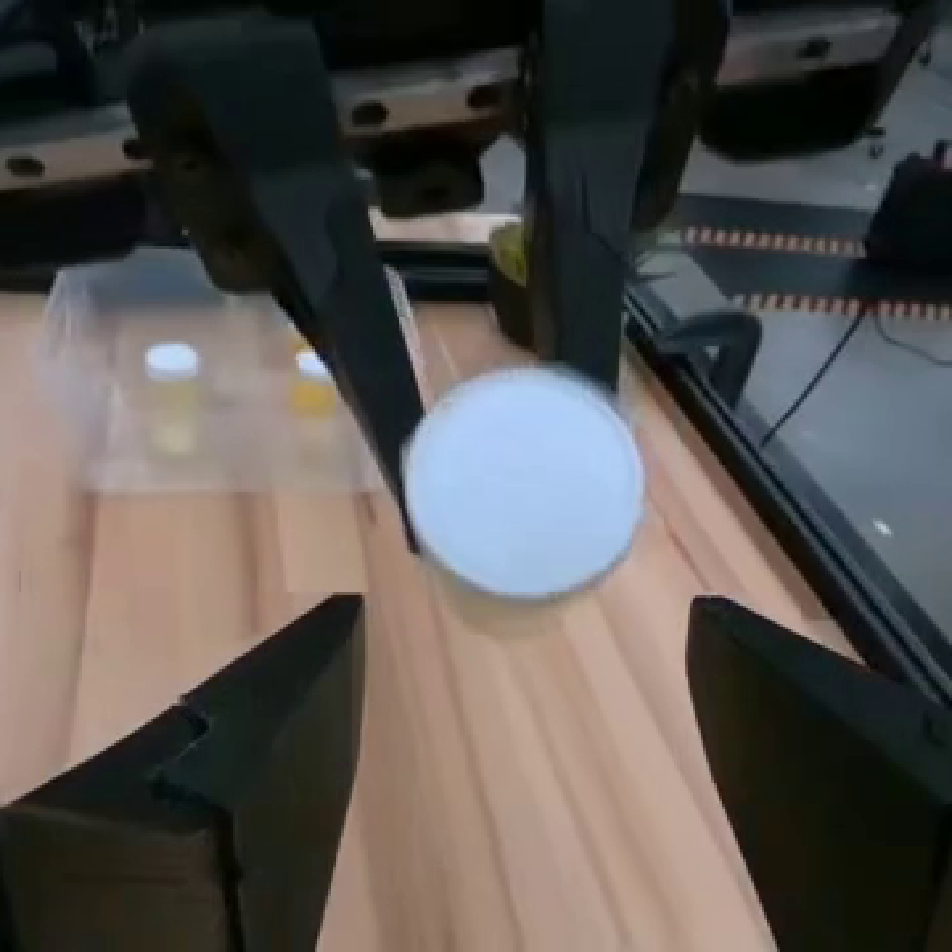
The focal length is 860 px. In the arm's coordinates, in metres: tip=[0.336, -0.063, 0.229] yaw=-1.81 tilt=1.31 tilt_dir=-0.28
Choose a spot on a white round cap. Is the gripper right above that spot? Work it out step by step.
White round cap: at (524, 472)
Spot straight below the gripper: (541, 628)
Error right in the picture ≈ -0.006 m
Error up in the picture ≈ 0.004 m
Picture right, in the arm's axes = (cos(yaw), sin(yaw)) = (cos(-1.81), sin(-1.81)) = (-0.237, -0.972)
Picture up, in the arm's axes = (-sin(yaw), cos(yaw)) = (0.972, -0.237)
Move = error right × picture right + error up × picture up = -0.006 × (-0.237, -0.972) + 0.004 × (0.972, -0.237) = (0.005, 0.005) m
Goal = tip + move = (0.336, -0.063) + (0.005, 0.005) = (0.341, -0.058) m
Distance to move = √(0.005² + 0.005²) = 0.007 m
Lined up (within 0.02 m)? 0.007 < 0.02, so yes
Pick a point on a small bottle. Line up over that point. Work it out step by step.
Small bottle: at (173, 400)
Spot straight below the gripper: (541, 628)
Error right in the picture ≈ -0.136 m
Error up in the picture ≈ 0.304 m
Picture right, in the arm's axes = (cos(yaw), sin(yaw)) = (cos(-1.81), sin(-1.81)) = (-0.237, -0.972)
Picture up, in the arm's axes = (-sin(yaw), cos(yaw)) = (0.972, -0.237)
Move = error right × picture right + error up × picture up = -0.136 × (-0.237, -0.972) + 0.304 × (0.972, -0.237) = (0.328, 0.060) m
Goal = tip + move = (0.336, -0.063) + (0.328, 0.060) = (0.664, -0.003) m
Distance to move = √(0.328² + 0.060²) = 0.333 m
Lined up before moving (within 0.02 m)? 0.333 ≥ 0.02, so no
